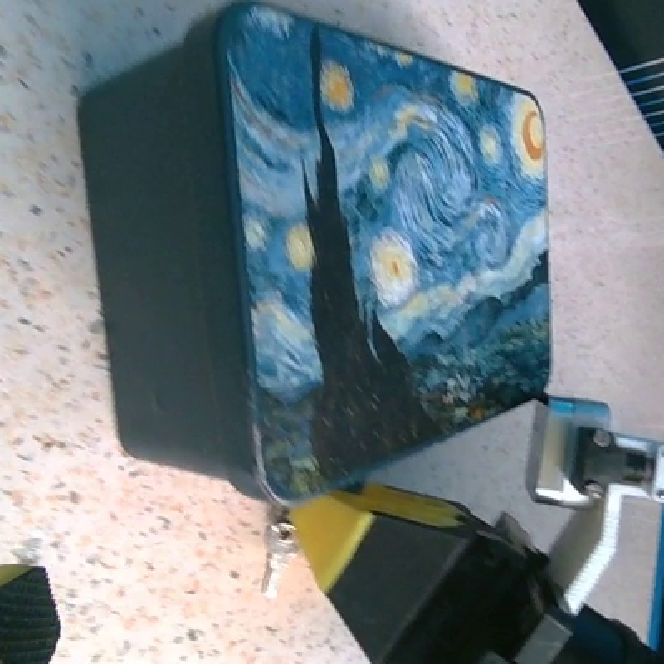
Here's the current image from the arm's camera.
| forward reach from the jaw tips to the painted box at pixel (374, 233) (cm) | 12.2 |
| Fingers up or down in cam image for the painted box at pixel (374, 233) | up |
